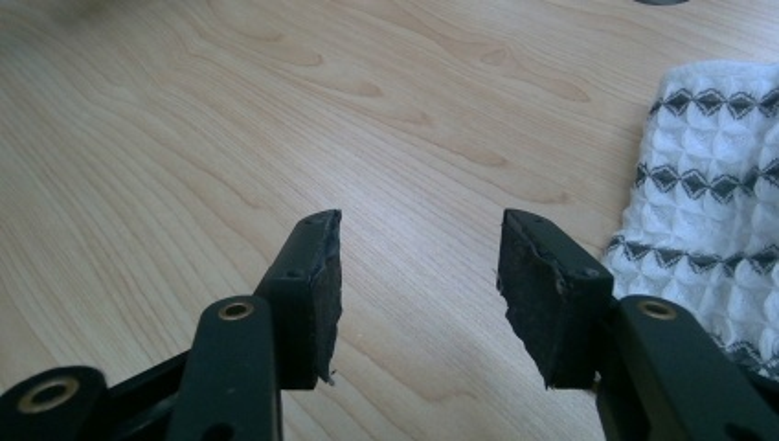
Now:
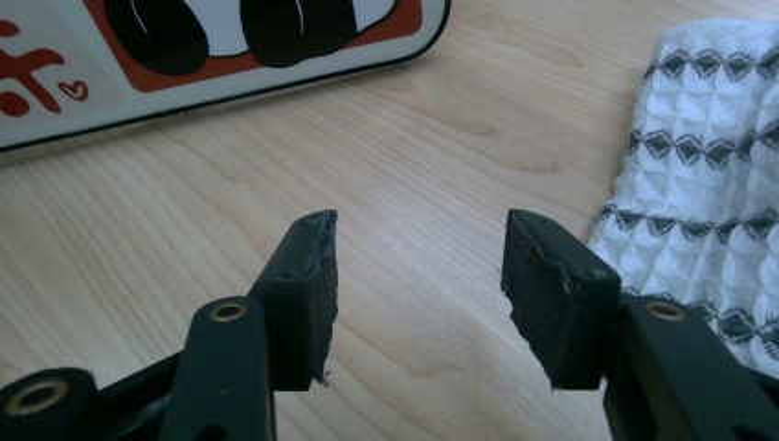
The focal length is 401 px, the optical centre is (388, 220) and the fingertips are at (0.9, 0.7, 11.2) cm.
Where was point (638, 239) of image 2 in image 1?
[646, 270]
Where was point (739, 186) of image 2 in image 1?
[744, 220]
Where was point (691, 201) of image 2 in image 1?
[698, 234]
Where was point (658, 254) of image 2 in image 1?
[666, 286]
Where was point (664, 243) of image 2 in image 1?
[671, 275]
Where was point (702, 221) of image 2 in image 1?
[709, 254]
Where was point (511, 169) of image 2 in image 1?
[521, 200]
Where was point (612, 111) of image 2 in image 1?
[620, 144]
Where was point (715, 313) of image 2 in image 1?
[722, 346]
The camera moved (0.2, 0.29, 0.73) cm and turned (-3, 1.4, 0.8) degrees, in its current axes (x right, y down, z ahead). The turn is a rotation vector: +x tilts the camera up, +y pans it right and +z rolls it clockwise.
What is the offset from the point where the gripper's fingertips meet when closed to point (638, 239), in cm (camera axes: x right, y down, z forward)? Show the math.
Same point in image 1: (646, 270)
Lens distortion: small
With the camera's turn undone = (646, 270) rotated by (3, -1.4, -0.8) degrees = (632, 245)
Shift in x = 632 - 638 = -6 px, too small to triangulate
Depth ≈ 14.5 cm
Right of the camera = (x - centre x) · depth / focal length = (638 - 388) · 14.5 / 401 = 9.0 cm
Down from the camera = (y - centre y) · depth / focal length = (239 - 220) · 14.5 / 401 = 0.7 cm
From the fingertips = (right, down, depth) - fingertips = (9.0, 0.7, 14.5) - (0.9, 0.7, 11.2) = (8.1, 0.0, 3.3) cm
Would the fingertips close on that exact spot? no
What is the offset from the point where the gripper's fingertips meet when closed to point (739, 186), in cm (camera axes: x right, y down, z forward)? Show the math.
Same point in image 1: (744, 220)
Lens distortion: small
With the camera's turn undone = (744, 220) rotated by (3, -1.4, -0.8) degrees = (727, 194)
Shift in x = 727 - 739 = -12 px
Pixels from centre = 727 - 388 = 339 px
Depth = (focal length · move right - pixels from centre · move ahead) / shift = (401 · 0.2 - 339 · 0.73) / (-12) = (80.2 - 247.47) / (-12) = -167.27 / (-12) = 13.9 cm
Right of the camera = (x - centre x) · depth / focal length = (739 - 388) · 13.9 / 401 = 12.2 cm
Down from the camera = (y - centre y) · depth / focal length = (186 - 220) · 13.9 / 401 = -1.2 cm
From the fingertips = (right, down, depth) - fingertips = (12.2, -1.2, 13.9) - (0.9, 0.7, 11.2) = (11.3, -1.9, 2.7) cm
Would the fingertips close on that exact spot? no
